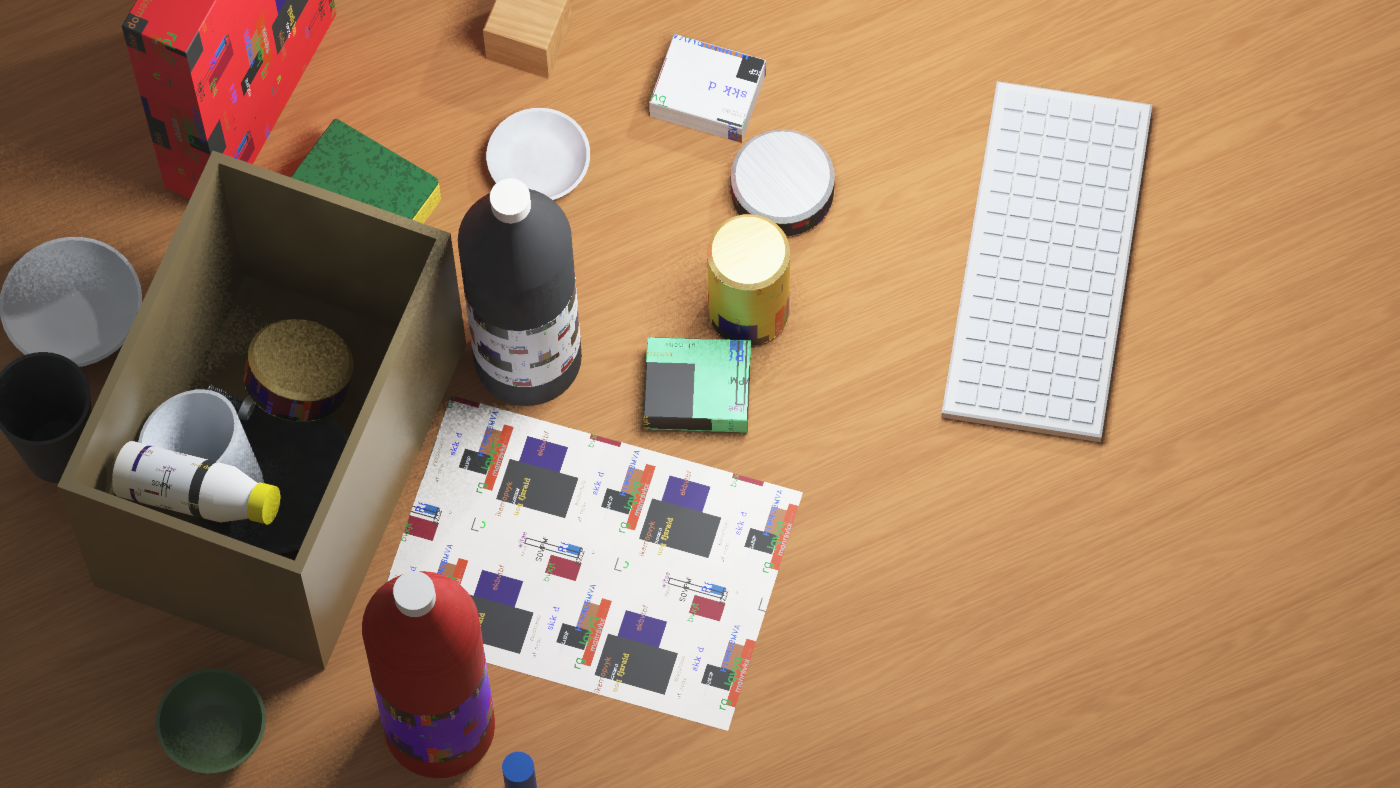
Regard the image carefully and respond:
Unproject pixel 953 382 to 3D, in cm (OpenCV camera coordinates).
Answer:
(20.5, -0.9, 393.5)

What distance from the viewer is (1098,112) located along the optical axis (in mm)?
4022

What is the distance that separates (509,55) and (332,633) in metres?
0.527

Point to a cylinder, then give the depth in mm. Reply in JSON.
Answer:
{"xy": [519, 771], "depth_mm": 3768}

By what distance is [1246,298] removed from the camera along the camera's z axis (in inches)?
156.52

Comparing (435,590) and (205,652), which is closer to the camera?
(435,590)

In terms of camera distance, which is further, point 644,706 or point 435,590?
point 644,706

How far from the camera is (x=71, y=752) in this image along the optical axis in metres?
3.839

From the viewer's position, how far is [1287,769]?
3823 mm

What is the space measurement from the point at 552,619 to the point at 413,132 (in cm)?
44.6

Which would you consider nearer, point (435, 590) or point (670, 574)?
point (435, 590)

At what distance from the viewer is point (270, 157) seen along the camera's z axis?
4033mm

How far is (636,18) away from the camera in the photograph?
4078mm

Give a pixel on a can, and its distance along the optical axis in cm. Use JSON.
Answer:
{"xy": [748, 279], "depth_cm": 385.4}

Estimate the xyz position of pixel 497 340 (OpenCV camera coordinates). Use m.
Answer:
(-0.159, -0.042, 3.830)

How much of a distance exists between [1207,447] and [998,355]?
184 mm

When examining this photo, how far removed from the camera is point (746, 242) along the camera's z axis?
3866mm

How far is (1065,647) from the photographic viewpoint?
12.674 feet

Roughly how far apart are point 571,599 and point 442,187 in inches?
14.89
